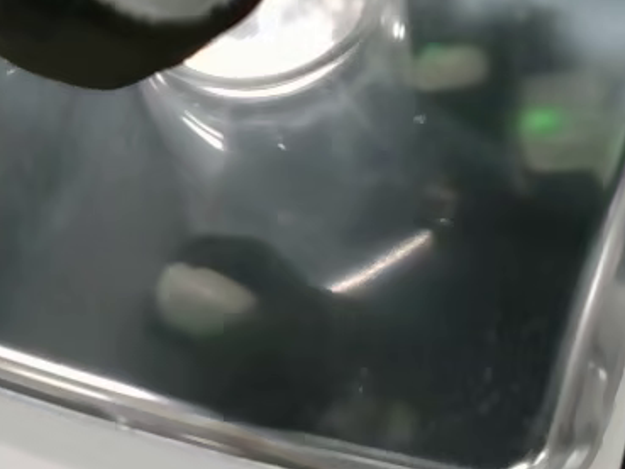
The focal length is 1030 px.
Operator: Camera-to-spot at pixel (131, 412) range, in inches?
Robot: 5.8 in
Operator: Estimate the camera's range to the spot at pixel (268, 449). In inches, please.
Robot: 5.5 in
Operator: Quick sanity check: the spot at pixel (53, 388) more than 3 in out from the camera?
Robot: yes
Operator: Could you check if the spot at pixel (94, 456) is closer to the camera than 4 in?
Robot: no
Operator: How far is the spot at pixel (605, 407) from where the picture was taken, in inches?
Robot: 5.8 in
